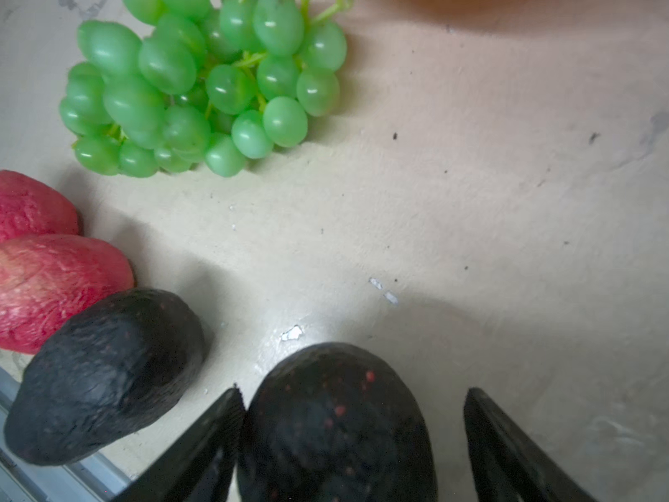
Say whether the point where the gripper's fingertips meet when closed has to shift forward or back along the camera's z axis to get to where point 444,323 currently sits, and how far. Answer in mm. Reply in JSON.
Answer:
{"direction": "forward", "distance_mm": 22}

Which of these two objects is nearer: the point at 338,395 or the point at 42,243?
the point at 338,395

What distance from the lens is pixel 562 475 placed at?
0.058 meters

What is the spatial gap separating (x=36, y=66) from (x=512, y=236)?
35.2 centimetres

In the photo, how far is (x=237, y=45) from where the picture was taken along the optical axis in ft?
0.390

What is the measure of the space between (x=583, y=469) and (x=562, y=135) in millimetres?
118

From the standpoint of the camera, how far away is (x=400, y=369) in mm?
122

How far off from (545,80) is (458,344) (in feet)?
0.356

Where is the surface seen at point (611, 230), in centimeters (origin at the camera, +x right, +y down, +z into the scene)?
(10.5, -0.7, 9.9)

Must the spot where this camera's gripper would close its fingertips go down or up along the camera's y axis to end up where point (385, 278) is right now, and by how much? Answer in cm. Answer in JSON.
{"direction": "up", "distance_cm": 3.8}

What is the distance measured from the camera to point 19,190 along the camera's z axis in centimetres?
16.7

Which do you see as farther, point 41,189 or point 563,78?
point 41,189

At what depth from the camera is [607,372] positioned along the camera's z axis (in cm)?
9.6

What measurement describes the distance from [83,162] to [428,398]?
198 mm

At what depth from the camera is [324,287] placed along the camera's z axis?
5.38 inches

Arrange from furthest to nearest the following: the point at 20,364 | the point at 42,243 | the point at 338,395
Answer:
the point at 20,364 > the point at 42,243 > the point at 338,395

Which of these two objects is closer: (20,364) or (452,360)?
(452,360)

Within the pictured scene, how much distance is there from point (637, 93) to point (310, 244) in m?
0.144

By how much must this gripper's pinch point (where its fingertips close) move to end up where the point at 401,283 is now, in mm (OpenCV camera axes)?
(24, -36, 30)

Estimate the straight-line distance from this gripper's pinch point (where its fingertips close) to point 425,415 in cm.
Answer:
4.3

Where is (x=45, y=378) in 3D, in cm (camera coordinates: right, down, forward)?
(-11.0, 4.6, 11.6)

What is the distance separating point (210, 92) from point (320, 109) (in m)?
0.046

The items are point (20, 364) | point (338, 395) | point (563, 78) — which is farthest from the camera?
point (20, 364)

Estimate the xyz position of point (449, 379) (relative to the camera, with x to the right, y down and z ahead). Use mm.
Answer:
(48, 50, 115)

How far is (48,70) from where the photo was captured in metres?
0.228

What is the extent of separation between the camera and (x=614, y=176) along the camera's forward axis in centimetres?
10.0

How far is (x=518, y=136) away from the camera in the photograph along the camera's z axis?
112mm
